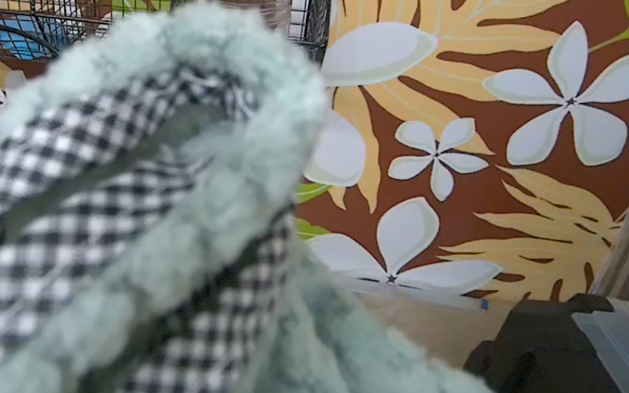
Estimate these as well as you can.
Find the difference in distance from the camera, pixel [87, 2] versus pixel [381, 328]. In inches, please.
17
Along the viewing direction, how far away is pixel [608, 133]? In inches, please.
26
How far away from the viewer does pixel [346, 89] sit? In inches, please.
24
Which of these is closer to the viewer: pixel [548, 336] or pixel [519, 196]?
pixel [548, 336]
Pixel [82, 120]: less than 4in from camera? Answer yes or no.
Yes.
